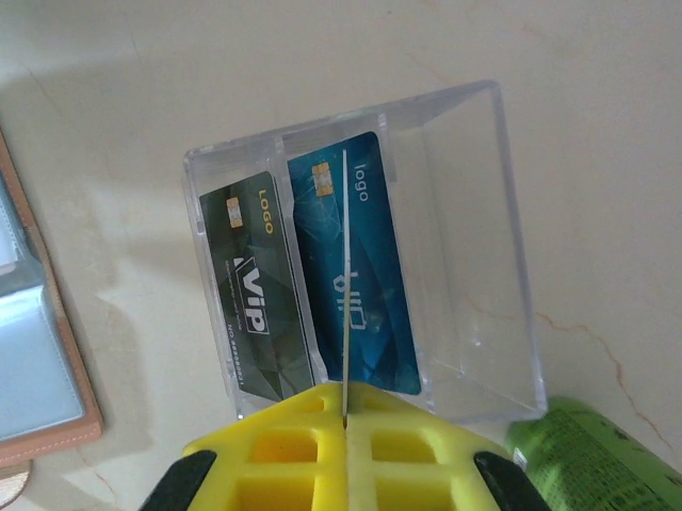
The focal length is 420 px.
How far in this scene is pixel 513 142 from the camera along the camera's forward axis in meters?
0.18

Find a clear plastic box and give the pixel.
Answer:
(469,245)

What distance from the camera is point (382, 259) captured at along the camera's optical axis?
133 millimetres

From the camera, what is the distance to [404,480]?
5.8 cm

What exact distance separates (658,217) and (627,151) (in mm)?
33

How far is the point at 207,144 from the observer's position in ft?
0.60

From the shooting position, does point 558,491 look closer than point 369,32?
Yes

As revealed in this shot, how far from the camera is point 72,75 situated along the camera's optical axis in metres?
0.18

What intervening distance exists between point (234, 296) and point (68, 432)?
106 millimetres

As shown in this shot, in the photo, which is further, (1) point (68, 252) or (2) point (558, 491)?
(1) point (68, 252)

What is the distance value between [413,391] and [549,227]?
10.1cm

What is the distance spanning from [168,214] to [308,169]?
77 mm

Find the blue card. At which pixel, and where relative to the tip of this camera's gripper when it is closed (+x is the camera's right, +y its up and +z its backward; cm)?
[375, 287], offset (1.1, 2.3, -4.3)

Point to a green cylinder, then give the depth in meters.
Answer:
[581,452], 0.151 meters

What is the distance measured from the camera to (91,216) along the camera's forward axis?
18.6 cm

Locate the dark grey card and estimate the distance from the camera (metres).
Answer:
(256, 287), 0.156 metres

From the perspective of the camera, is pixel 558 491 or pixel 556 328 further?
pixel 556 328

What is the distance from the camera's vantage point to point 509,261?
7.29 inches

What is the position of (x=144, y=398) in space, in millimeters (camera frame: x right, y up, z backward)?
(-90, -67, -193)

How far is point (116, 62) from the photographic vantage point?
18.0 centimetres

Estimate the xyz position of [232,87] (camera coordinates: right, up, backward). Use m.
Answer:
(-0.046, 0.073, -0.181)
